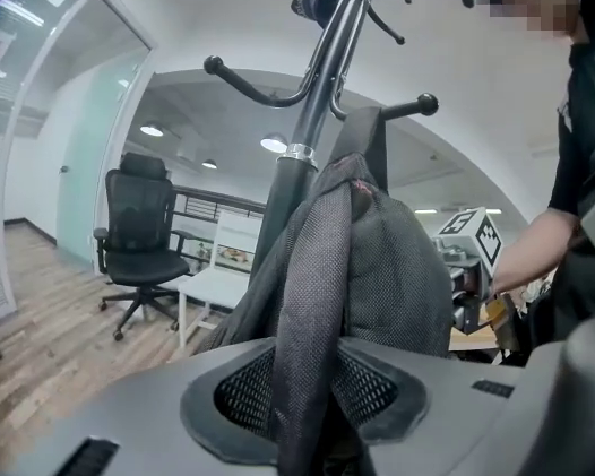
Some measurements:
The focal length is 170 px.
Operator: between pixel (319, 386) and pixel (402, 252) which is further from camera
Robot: pixel (402, 252)
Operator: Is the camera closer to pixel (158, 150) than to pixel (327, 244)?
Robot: no
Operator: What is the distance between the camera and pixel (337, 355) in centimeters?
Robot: 8.2
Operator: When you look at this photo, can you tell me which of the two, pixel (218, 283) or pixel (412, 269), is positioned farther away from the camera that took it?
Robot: pixel (218, 283)
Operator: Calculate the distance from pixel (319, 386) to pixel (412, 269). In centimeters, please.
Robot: 9.1
